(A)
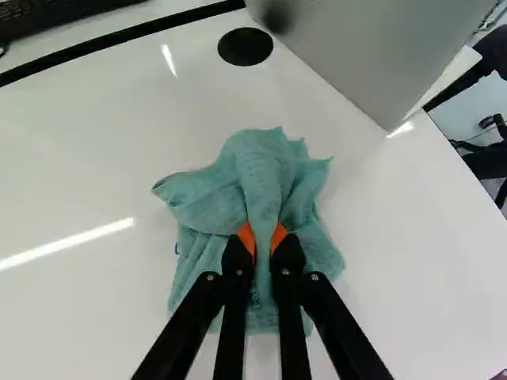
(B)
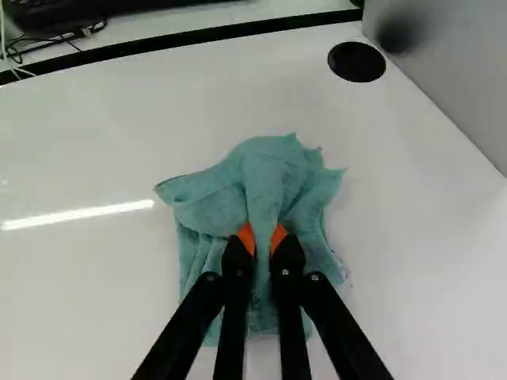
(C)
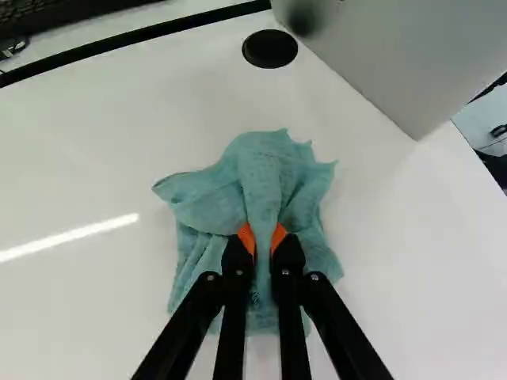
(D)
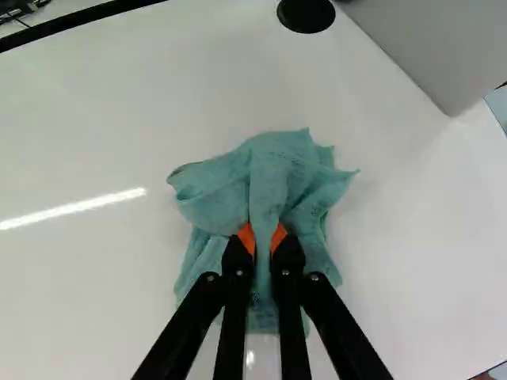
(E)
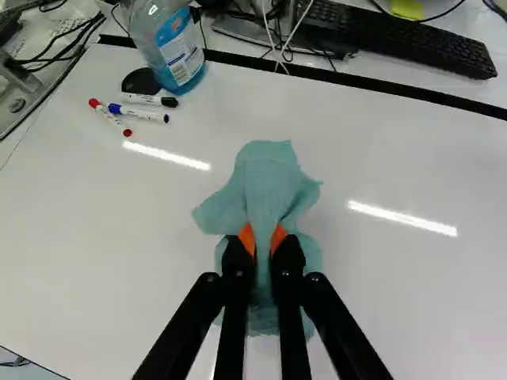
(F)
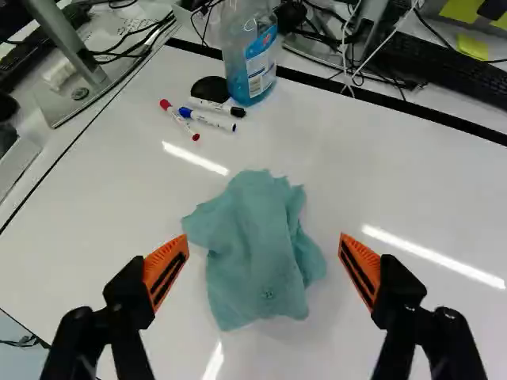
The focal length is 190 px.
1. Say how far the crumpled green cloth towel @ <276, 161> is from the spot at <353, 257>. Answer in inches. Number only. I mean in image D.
5.1
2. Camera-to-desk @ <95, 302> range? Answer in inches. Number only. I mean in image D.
7.4
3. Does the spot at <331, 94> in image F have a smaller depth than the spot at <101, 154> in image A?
no
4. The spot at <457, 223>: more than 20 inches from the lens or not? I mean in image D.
no
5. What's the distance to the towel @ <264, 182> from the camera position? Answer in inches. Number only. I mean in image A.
6.1
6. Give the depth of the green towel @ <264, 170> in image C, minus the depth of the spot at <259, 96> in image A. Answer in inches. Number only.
-4.6
